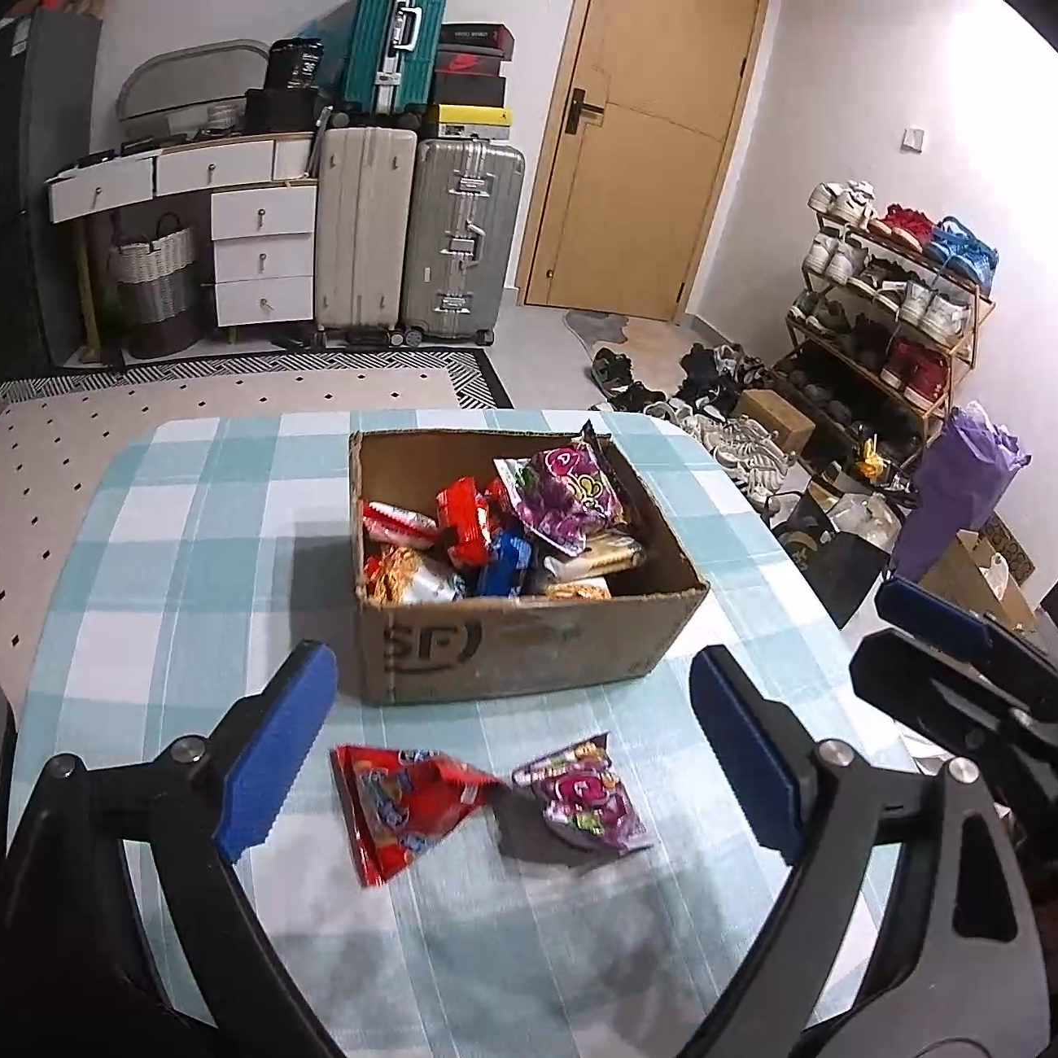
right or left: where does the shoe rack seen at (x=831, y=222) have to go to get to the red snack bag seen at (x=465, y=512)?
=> Left
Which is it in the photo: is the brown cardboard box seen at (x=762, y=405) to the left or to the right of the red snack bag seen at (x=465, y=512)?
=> Right
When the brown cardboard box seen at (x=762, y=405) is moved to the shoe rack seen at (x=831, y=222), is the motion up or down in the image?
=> Up
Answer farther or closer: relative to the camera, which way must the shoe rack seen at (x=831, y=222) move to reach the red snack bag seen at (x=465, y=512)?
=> Closer
